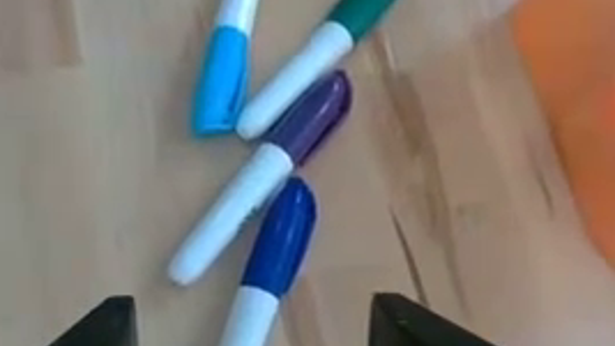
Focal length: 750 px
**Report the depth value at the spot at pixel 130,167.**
22.5 centimetres

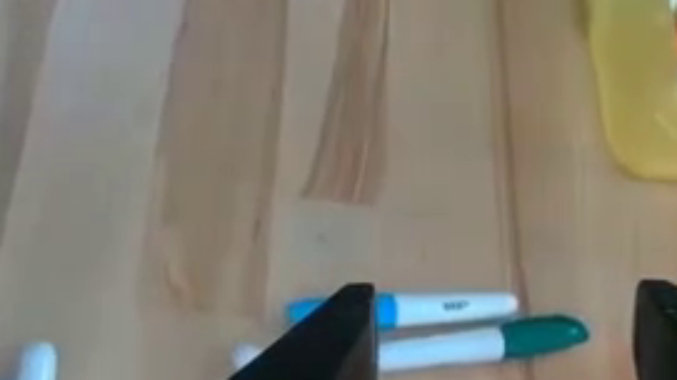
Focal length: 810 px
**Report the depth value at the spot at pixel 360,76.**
34.1 centimetres

